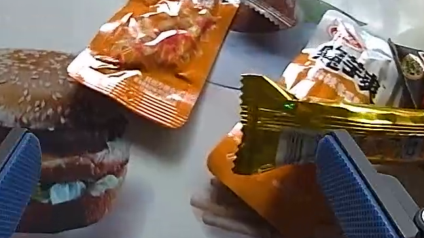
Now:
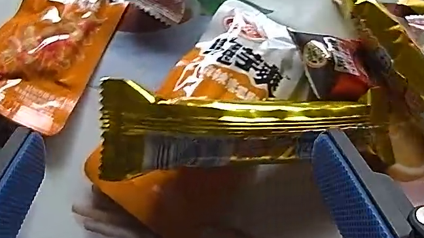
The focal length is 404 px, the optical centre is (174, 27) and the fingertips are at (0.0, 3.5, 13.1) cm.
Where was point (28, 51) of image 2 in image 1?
[146, 43]
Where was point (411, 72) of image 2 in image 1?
out of view
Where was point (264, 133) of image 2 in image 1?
[380, 135]
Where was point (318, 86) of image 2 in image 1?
[415, 96]
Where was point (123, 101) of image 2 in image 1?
[261, 97]
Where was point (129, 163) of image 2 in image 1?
[264, 157]
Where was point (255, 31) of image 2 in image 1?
[356, 41]
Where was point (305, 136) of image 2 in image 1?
[410, 139]
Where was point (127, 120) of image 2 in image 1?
[264, 116]
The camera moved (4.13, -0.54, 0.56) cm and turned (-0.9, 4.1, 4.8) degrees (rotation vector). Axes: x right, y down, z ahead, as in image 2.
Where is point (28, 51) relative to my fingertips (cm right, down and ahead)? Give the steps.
Same point in image 1: (146, 43)
Lens distortion: too large to triangulate
Depth by eye ≈ 17.3 cm
Right of the camera ≈ -6.6 cm
Down from the camera ≈ 1.1 cm
Offset = (right, down, depth) - fingertips = (-6.6, 1.1, 17.3) - (0.0, 3.5, 13.1) = (-6.6, -2.4, 4.2) cm
Between the fingers? no
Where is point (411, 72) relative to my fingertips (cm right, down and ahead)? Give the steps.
Same point in image 1: out of view, so can't triangulate
Depth by eye ≈ 17.4 cm
Right of the camera ≈ 11.7 cm
Down from the camera ≈ 2.3 cm
Offset = (right, down, depth) - fingertips = (11.7, 2.3, 17.4) - (0.0, 3.5, 13.1) = (11.7, -1.2, 4.3) cm
Between the fingers? no
